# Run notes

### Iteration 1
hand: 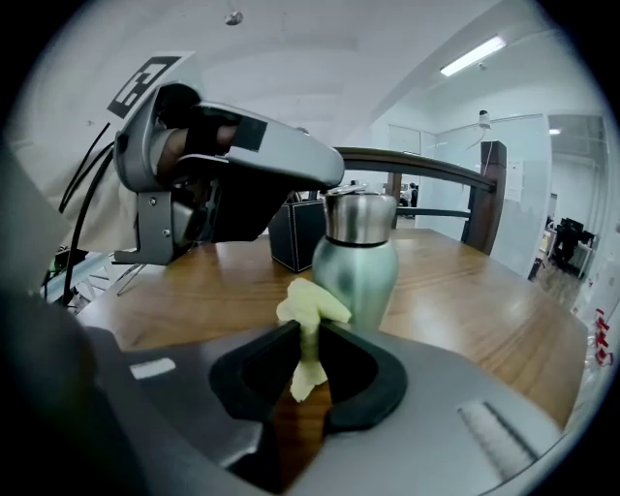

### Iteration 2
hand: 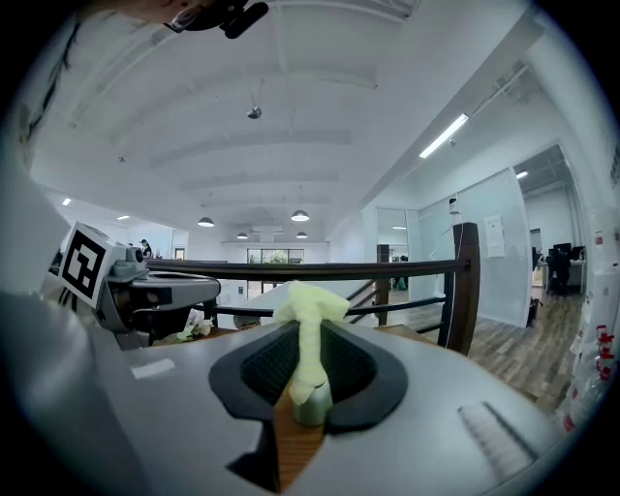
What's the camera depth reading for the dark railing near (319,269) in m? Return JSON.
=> {"result_m": 0.687}
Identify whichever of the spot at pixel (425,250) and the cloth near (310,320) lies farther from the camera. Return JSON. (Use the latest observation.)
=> {"result": "spot at pixel (425,250)"}
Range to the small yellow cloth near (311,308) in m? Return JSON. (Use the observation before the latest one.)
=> {"result_m": 0.095}
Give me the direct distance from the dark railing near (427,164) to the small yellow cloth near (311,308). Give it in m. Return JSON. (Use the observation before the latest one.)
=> {"result_m": 0.749}
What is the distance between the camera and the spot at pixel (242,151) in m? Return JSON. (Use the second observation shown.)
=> {"result_m": 3.157}
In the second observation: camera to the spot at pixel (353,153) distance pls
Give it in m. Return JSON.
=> {"result_m": 2.876}
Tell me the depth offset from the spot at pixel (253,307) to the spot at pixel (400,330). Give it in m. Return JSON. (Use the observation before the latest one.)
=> {"result_m": -0.051}
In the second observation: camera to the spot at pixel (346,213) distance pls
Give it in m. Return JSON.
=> {"result_m": 3.746}
